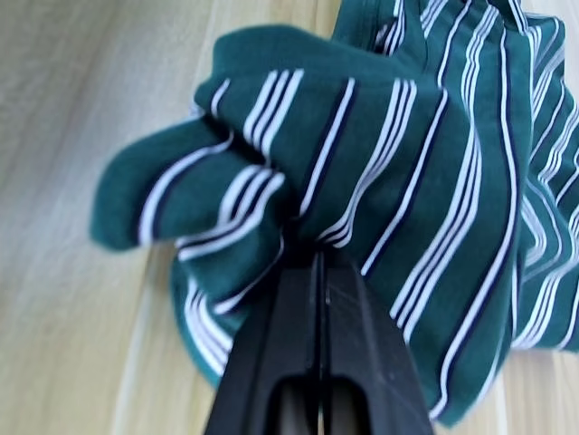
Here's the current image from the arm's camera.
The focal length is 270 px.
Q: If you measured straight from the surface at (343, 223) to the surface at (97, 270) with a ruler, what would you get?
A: Roughly 9.0 cm.
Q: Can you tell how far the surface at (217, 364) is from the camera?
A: Around 9.1 cm.
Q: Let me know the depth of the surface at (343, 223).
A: 9.3 cm, roughly.
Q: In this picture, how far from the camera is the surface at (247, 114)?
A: The surface at (247, 114) sits about 8.9 cm away.
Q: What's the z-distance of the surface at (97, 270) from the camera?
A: The surface at (97, 270) sits about 10.0 cm away.
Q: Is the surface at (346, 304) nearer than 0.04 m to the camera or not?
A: no
